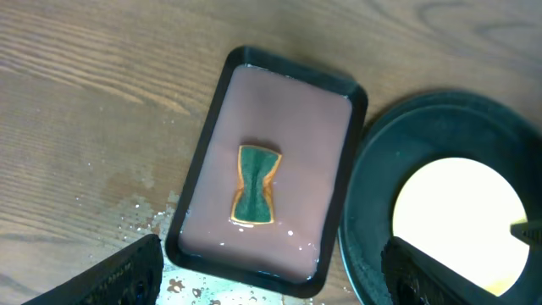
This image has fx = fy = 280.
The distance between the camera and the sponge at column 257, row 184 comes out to 34 centimetres.
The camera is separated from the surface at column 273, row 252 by 34 centimetres.
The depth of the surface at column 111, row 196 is 33 centimetres.
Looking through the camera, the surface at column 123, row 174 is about 34 centimetres away.
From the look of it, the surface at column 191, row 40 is 37 centimetres from the camera.
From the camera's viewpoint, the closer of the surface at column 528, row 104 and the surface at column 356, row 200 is the surface at column 356, row 200.
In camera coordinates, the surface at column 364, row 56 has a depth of 40 centimetres.
